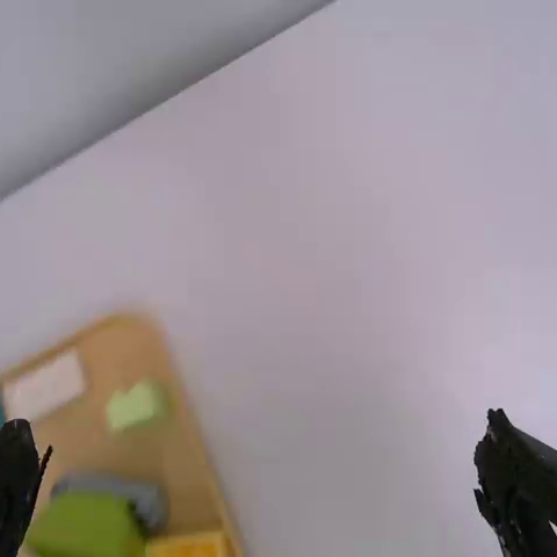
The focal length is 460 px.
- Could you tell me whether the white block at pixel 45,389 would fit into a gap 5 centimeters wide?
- Yes
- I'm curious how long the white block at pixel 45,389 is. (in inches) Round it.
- I make the white block at pixel 45,389 about 3 inches.
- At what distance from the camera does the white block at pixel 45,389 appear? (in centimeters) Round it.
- Its depth is about 34 centimeters.
